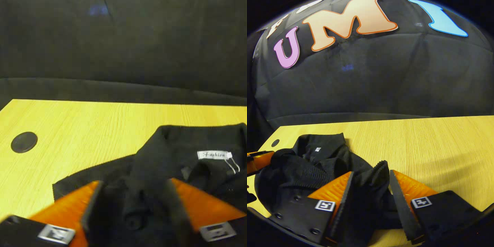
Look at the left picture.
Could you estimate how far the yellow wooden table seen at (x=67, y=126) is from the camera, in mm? Approximately 278 millimetres.
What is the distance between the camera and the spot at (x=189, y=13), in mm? Approximately 297 millimetres.
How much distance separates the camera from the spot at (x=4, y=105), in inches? Approximately 21.5 inches.
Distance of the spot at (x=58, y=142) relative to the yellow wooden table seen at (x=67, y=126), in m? Approximately 0.040 metres.
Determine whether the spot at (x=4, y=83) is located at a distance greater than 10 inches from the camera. Yes.
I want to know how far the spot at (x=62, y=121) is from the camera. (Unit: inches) Approximately 11.3 inches.
